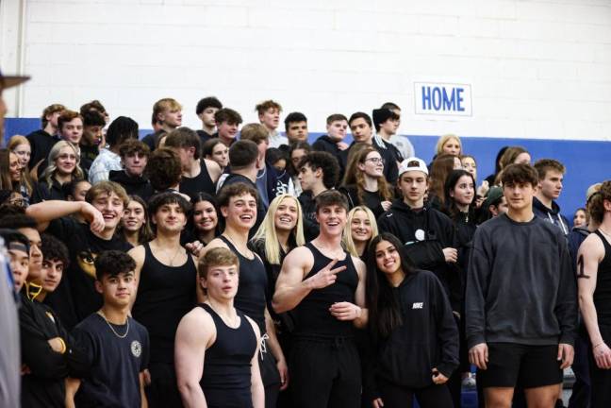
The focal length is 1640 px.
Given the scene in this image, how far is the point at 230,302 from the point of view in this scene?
29.0 feet

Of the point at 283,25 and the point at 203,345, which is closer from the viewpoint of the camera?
the point at 203,345

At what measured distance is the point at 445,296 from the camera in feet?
33.1

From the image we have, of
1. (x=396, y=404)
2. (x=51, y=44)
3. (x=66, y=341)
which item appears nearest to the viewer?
(x=66, y=341)

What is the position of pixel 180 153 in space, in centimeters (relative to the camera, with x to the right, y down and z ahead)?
(-88, -35, 1150)

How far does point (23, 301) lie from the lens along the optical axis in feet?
24.7

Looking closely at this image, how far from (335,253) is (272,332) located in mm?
675

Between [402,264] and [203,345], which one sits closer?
[203,345]

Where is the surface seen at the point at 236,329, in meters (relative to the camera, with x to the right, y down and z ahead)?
(-0.37, 0.66, 8.71)

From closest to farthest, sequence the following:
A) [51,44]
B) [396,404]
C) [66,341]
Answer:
[66,341] < [396,404] < [51,44]

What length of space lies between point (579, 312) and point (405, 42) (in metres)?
9.70

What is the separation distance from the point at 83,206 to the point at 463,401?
201 inches

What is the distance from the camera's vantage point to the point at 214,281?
8.72 meters

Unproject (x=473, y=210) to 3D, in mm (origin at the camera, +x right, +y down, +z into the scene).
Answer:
(1281, 47, 12476)

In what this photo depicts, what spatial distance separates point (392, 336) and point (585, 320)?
127 cm

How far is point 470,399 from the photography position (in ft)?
40.5

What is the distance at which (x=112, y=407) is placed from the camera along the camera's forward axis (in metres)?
7.98

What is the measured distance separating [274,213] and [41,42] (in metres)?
8.61

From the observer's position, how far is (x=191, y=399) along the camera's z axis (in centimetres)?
832

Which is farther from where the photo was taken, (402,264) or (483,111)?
(483,111)

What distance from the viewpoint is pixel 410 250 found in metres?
10.8

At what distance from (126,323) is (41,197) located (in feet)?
9.03

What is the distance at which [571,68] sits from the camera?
67.5ft
